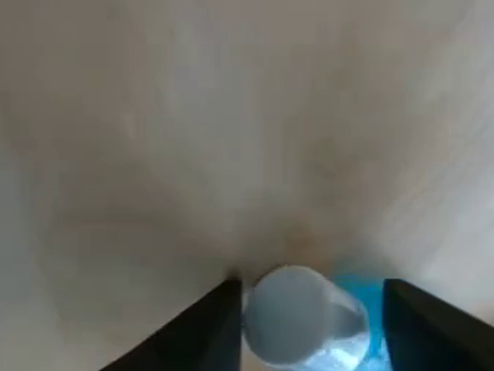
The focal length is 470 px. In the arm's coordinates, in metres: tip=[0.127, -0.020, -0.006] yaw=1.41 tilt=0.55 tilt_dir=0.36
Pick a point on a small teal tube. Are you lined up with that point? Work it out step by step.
Small teal tube: pixel (340, 368)
Where the gripper would land: (312, 296)
Error right in the image ≈ 0.001 m
Error up in the image ≈ -0.005 m
Image right, in the arm's axes = (cos(yaw), sin(yaw)) = (cos(1.41), sin(1.41)) = (0.160, 0.987)
Image up, in the arm's axes = (-sin(yaw), cos(yaw)) = (-0.987, 0.160)
Move = error right × image right + error up × image up = 0.001 × (0.160, 0.987) + (-0.005) × (-0.987, 0.160) = (0.005, 0.000) m
Goal = tip + move = (0.127, -0.020) + (0.005, 0.000) = (0.132, -0.020) m
Length of the move = √(0.005² + 0.000²) = 0.005 m
Lined up (within 0.02 m)? 0.005 < 0.02, so yes
